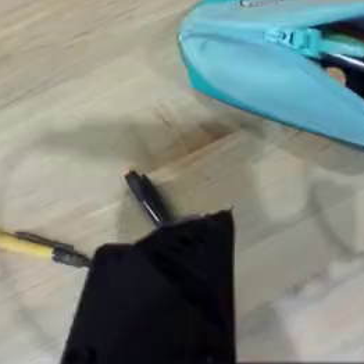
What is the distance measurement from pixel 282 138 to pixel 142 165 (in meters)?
0.117

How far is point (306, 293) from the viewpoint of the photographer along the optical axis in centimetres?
41.7

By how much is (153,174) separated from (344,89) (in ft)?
0.540

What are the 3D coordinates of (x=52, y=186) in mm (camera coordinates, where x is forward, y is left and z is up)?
(405, 99, -4)

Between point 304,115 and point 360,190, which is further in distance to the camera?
point 360,190

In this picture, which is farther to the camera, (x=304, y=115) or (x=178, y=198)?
(x=178, y=198)

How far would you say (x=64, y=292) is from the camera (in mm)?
406

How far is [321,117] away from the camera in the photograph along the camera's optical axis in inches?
13.84

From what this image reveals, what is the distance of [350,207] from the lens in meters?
0.419

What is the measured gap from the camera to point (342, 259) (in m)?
0.419

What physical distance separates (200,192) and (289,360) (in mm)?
161

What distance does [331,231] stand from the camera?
1.372 feet

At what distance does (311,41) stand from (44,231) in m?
0.243

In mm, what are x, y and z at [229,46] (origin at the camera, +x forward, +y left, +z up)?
(345, -33, 92)

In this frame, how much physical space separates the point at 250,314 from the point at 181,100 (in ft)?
0.604

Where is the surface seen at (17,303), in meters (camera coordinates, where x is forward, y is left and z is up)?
(0.404, 0.125, -0.093)

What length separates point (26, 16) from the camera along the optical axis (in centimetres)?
40.3

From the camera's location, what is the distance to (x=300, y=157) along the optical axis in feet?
1.365

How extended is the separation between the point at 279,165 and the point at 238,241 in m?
0.071

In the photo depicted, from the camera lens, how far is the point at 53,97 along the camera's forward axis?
404 millimetres

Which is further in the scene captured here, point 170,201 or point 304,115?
point 170,201
